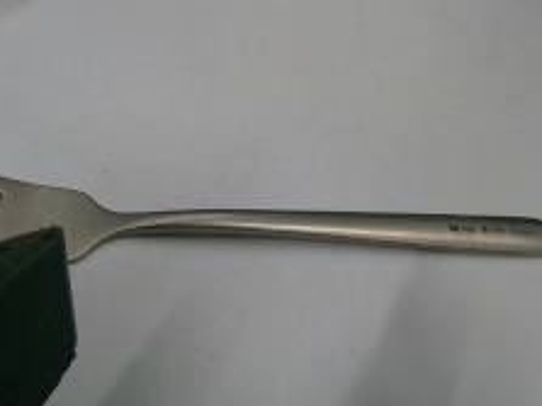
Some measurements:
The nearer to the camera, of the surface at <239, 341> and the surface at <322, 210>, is the surface at <239, 341>.
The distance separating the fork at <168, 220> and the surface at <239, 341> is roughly 3.6 cm.
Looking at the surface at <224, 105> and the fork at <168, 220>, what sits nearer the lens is the fork at <168, 220>.
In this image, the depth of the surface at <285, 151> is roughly 16.4 cm.
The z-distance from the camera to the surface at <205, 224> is 13.8 cm.
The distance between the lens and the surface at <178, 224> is 13.7 cm.
